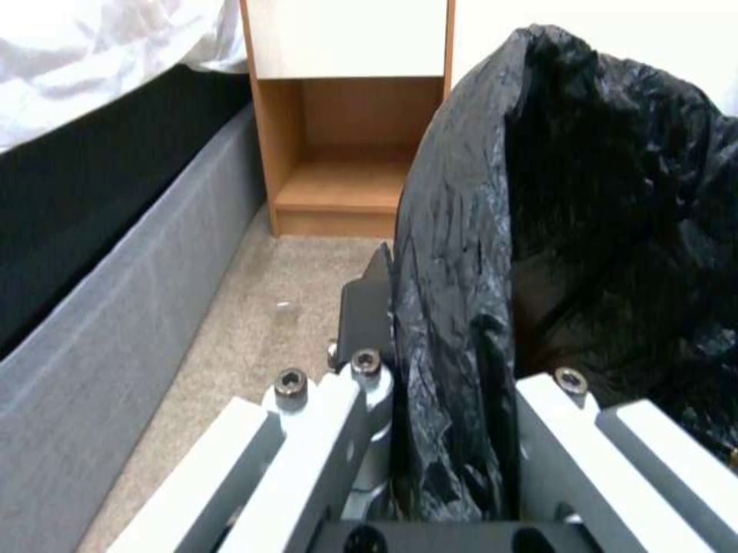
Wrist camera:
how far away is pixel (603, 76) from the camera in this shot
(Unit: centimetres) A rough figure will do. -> Depth: 15 centimetres.
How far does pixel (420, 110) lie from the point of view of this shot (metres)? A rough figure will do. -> Close to 1.03 metres.
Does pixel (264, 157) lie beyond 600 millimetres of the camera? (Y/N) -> Y
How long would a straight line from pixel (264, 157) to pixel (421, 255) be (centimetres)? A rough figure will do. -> Around 76 centimetres.
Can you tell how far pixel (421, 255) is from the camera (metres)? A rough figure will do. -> It's about 0.11 metres away.
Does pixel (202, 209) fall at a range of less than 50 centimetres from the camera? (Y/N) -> N
